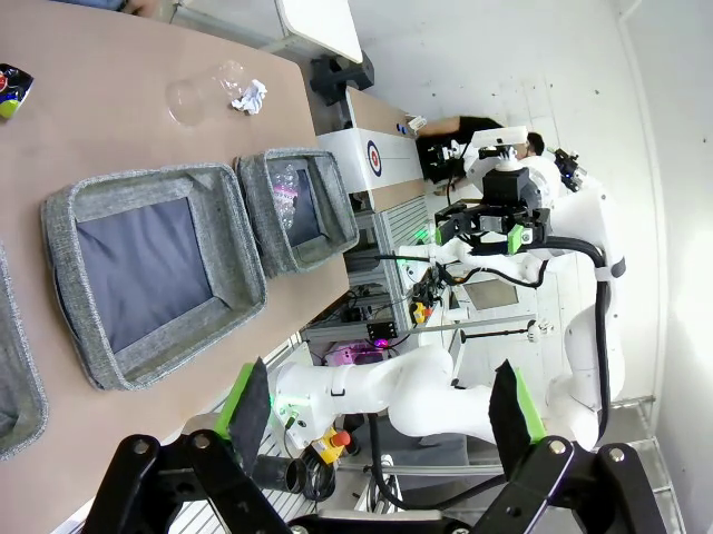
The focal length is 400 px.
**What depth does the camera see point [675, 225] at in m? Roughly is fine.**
2.1

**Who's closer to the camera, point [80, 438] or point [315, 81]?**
point [80, 438]

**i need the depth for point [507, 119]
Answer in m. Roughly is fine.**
2.4

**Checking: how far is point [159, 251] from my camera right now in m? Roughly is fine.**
0.5

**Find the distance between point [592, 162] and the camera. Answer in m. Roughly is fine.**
2.3

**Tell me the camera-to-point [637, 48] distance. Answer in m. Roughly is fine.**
1.9

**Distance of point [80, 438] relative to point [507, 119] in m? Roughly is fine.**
2.7

